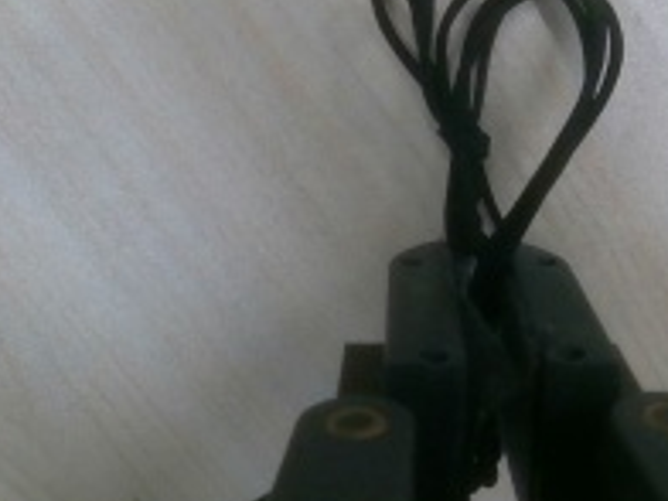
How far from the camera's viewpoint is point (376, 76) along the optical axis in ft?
0.362

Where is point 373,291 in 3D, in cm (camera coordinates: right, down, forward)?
(0.7, 0.7, 12.4)

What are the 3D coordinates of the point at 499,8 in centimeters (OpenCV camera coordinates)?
(2.4, -3.5, 10.4)

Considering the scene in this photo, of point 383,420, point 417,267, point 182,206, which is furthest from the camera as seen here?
point 182,206

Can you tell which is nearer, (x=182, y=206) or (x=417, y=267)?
(x=417, y=267)

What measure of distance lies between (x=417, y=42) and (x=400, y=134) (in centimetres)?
1.4

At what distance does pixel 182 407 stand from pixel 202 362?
0.010m

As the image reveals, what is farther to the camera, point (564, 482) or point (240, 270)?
point (240, 270)

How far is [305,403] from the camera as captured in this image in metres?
0.133

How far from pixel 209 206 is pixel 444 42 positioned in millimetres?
45

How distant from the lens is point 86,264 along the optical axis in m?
0.127

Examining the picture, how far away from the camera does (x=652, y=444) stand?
0.212 feet

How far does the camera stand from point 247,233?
4.80 inches

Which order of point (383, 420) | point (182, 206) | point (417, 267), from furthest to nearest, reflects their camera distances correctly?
1. point (182, 206)
2. point (417, 267)
3. point (383, 420)

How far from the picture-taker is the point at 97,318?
0.428 feet

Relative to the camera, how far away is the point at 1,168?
122 millimetres

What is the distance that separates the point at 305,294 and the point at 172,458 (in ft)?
0.141

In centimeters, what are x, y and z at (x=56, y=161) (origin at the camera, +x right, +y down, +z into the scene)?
(-4.3, -1.4, 12.0)

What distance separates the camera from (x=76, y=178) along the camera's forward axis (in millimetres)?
121

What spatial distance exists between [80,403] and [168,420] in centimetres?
1.6

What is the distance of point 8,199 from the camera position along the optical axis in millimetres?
124

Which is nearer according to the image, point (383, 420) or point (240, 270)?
point (383, 420)

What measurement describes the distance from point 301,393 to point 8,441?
5.6 cm
